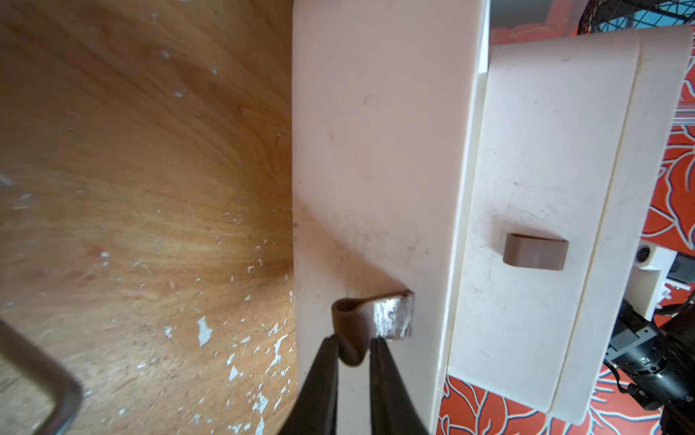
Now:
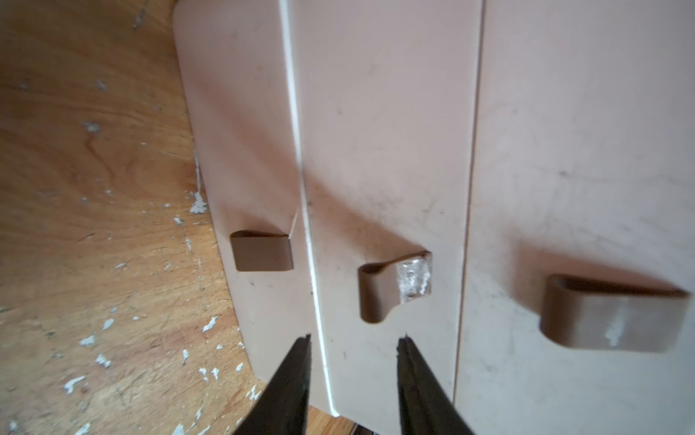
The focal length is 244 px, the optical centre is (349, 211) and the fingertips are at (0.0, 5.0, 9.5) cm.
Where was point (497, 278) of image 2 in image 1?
[483, 236]
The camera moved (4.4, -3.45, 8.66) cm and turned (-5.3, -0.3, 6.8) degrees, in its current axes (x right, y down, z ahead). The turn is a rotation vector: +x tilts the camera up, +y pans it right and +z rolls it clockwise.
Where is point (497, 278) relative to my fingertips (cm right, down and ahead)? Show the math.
Match in image 1: (483, 236)
Lens distortion: small
Without the rotation = (483, 236) rotated by (5.3, 0.3, -6.8) degrees = (485, 197)
Shift in y = 197 - 278 = -81 px
Pixels from centre = 197 - 211 = -14 px
Depth = (focal length · move down - pixels from centre · move ahead) / shift = (244 · (-3.45) - (-14) · 8.66) / (-81) = (-841.8 - (-121.24)) / (-81) = -720.56 / (-81) = 8.9 cm
Right of the camera = (x - centre x) · depth / focal length = (497 - 349) · 8.9 / 244 = 5.4 cm
Down from the camera = (y - centre y) · depth / focal length = (278 - 211) · 8.9 / 244 = 2.4 cm
From the fingertips = (right, down, depth) - fingertips = (5.4, 2.4, 8.9) - (0.0, 5.0, 9.5) = (5.4, -2.6, -0.6) cm
Would the fingertips close on that exact spot? no
